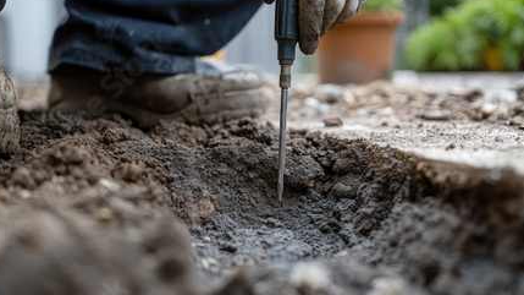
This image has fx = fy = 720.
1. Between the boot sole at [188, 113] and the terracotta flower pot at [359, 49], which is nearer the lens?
the boot sole
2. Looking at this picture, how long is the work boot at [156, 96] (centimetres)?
about 28.9 centimetres
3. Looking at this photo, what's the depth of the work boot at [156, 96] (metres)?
about 0.966 metres
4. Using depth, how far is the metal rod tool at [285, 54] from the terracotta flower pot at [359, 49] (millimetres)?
about 909 millimetres
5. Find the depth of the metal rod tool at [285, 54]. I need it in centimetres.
about 81.4 centimetres
